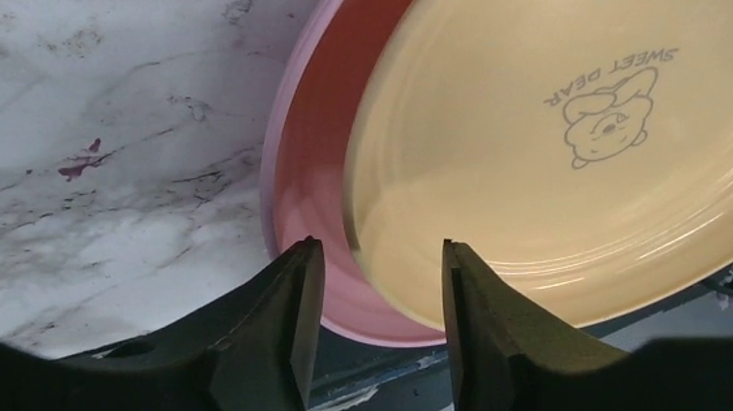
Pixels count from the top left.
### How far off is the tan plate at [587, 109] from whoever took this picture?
That's 17.3 centimetres.

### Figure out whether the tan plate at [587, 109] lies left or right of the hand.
Right, as far as I can tell.

